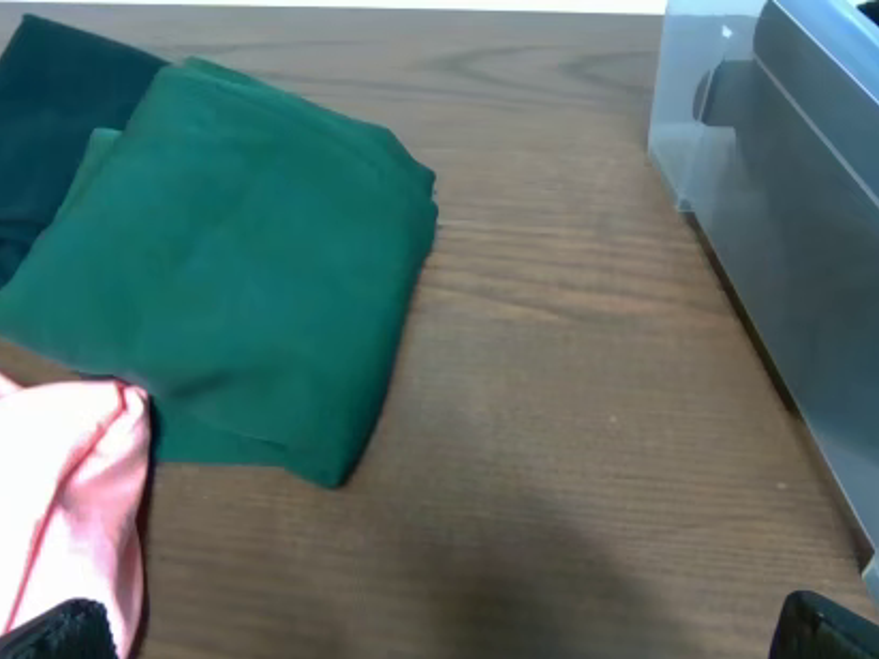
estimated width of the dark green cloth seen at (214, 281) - 12.6 cm
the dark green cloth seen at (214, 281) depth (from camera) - 23.8 cm
